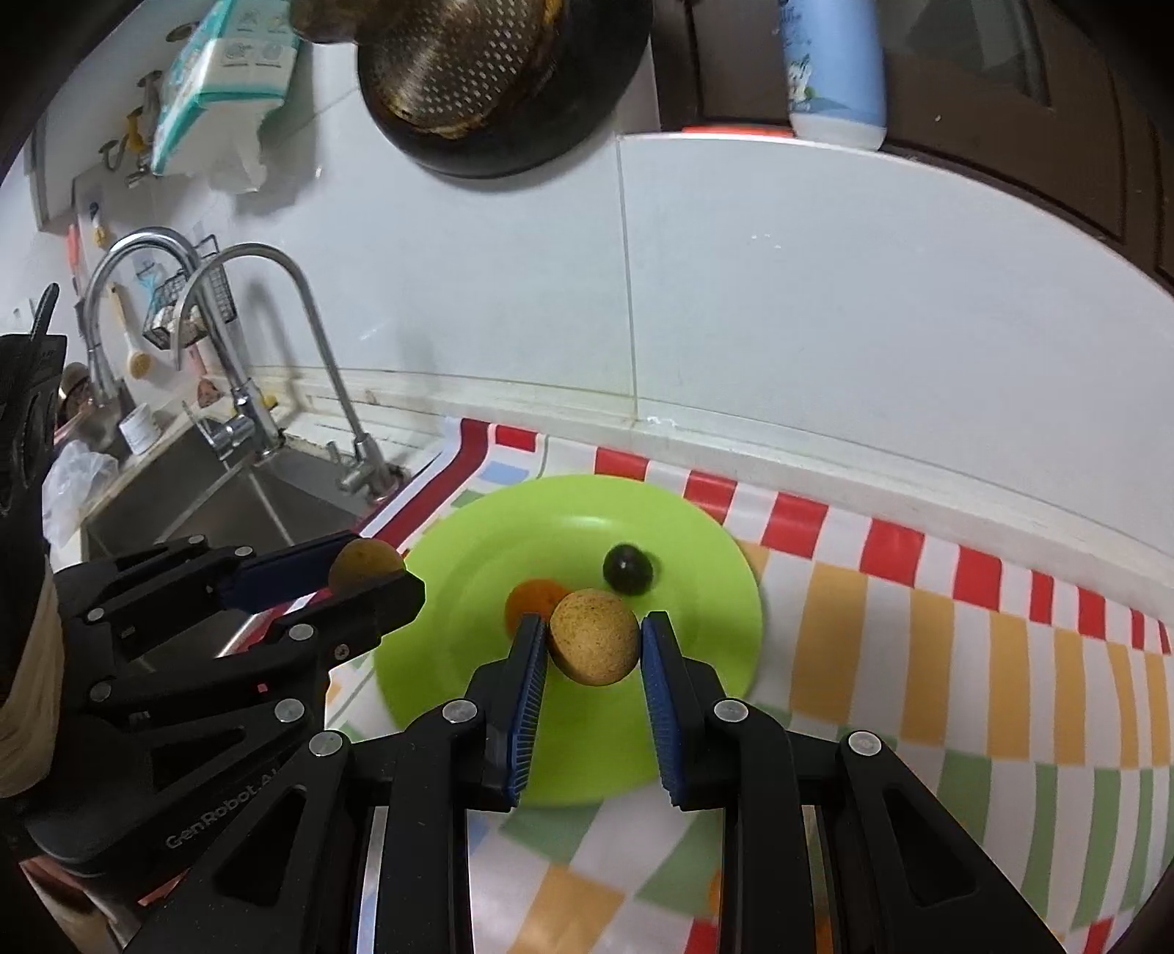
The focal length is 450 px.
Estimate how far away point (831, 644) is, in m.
0.224
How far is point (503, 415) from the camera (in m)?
0.372
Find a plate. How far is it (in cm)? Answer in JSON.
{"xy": [704, 586], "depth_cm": 25.0}
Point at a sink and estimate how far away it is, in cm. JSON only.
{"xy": [211, 499], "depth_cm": 44.2}
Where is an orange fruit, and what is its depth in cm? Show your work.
Position in the image: (536, 599)
Endpoints: (504, 615), (565, 587)
Apparent span = √((565 − 504)² + (615 − 587)²) = 67 px
Actual span ≈ 3.5 cm
Depth = focal length × actual span / apparent span = 450 × 3.5 / 67 = 23.5 cm
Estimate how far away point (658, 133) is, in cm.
19.2
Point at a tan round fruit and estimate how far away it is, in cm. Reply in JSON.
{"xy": [593, 636], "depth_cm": 11.0}
